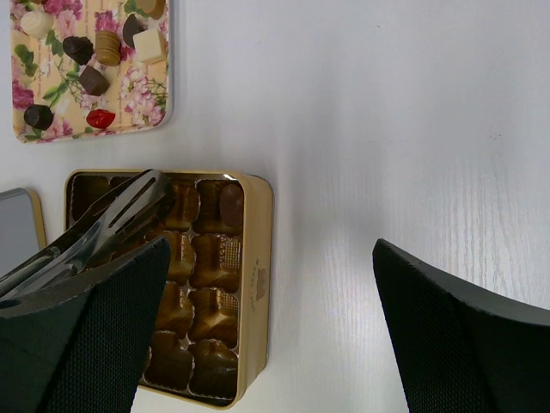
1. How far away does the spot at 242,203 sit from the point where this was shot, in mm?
249 mm.
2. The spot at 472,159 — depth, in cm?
24.5 cm.
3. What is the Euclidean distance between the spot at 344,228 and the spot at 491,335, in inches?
8.2 in.
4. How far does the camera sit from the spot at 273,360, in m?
0.297 m.
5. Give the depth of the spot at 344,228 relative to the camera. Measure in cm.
27.6 cm.
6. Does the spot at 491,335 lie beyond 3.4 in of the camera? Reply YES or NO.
NO.
